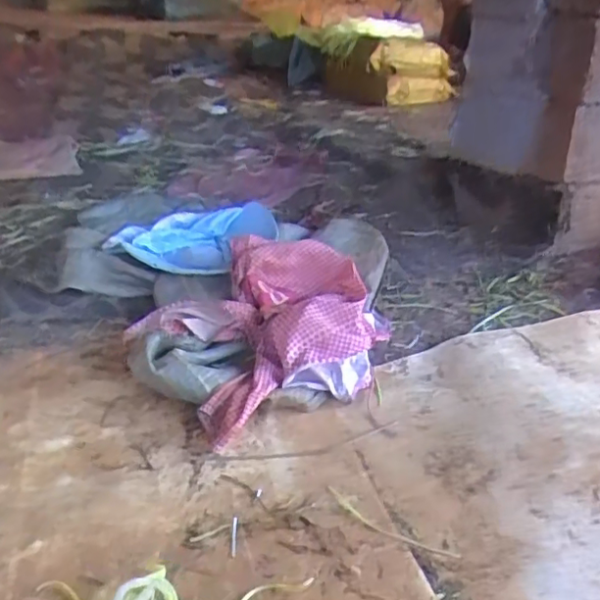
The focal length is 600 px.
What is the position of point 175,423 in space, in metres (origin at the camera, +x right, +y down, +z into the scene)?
(-0.213, 0.210, 1.026)

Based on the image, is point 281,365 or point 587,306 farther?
point 587,306

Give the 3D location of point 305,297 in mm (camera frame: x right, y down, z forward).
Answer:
(11, -5, 1195)

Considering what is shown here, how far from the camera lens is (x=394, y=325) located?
1.265m

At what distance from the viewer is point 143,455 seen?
3.111 feet

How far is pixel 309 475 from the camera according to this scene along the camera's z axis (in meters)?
0.928

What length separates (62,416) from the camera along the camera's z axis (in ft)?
3.369

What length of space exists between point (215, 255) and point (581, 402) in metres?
0.863

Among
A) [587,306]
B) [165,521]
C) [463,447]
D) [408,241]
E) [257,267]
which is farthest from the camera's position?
[408,241]

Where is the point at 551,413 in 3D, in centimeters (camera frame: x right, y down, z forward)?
(41.9, 18.9, 100.4)

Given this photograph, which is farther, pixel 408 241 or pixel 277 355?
pixel 408 241

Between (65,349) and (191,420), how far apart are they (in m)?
0.310

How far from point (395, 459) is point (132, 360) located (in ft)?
1.552

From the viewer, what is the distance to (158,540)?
30.68 inches

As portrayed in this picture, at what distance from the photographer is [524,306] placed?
136.0 cm

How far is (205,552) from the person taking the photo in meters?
0.791

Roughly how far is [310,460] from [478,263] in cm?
78.9

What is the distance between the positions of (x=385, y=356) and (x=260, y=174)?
1390 millimetres

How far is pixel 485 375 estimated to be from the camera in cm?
110.6

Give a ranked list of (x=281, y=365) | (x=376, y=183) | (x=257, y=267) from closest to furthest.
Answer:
(x=281, y=365) → (x=257, y=267) → (x=376, y=183)

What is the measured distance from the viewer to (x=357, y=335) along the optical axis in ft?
3.615

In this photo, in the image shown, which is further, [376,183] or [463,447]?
[376,183]

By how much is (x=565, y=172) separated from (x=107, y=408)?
119.7 centimetres
